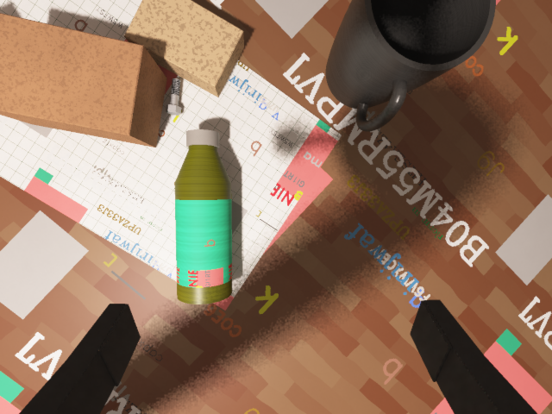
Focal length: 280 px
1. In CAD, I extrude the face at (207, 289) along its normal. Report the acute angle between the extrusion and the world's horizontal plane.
77°
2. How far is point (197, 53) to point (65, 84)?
0.106 meters
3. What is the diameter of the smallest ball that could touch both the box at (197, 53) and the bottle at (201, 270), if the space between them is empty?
0.040 meters
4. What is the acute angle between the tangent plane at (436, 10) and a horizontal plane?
88°
